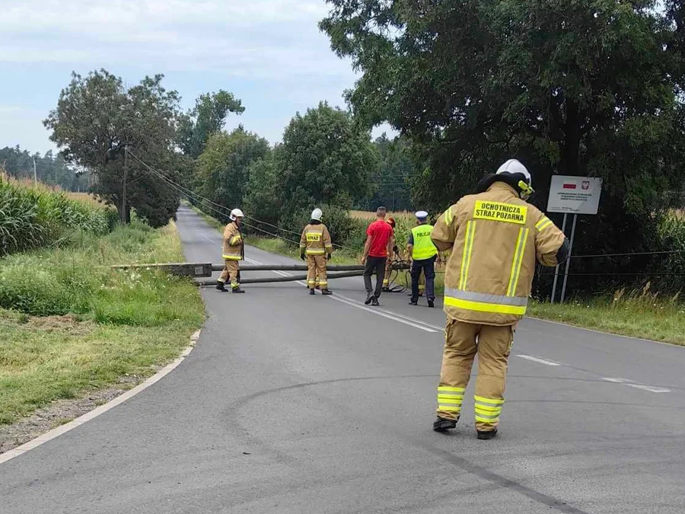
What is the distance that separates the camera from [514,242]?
5.52 metres

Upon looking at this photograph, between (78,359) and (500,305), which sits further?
(78,359)

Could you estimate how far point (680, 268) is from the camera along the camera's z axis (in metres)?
18.4

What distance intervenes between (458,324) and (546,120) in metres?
13.1

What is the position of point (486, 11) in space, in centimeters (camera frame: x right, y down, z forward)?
(284, -484, 1486)

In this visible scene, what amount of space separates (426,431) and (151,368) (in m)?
3.64

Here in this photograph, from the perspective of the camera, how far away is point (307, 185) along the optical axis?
163ft

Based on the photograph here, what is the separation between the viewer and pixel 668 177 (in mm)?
16951

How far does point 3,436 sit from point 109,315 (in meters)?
6.01

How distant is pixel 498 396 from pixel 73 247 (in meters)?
17.5

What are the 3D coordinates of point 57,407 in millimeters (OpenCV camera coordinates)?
(-2424, 1282, 6269)

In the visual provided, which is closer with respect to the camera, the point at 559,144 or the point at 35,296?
the point at 35,296

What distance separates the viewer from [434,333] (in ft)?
37.3

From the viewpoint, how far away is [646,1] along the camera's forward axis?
545 inches

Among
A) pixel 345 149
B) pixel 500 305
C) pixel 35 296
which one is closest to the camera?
pixel 500 305

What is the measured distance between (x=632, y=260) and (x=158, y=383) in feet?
49.4

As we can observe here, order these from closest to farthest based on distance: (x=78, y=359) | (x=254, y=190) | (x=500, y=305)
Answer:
(x=500, y=305), (x=78, y=359), (x=254, y=190)

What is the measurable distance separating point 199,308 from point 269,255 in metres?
29.8

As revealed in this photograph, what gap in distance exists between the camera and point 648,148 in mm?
15717

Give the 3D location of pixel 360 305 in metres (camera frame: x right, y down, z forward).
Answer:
(0.37, 1.02, 15.64)

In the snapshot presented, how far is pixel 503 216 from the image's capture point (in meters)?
5.51

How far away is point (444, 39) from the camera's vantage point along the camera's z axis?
16260 mm
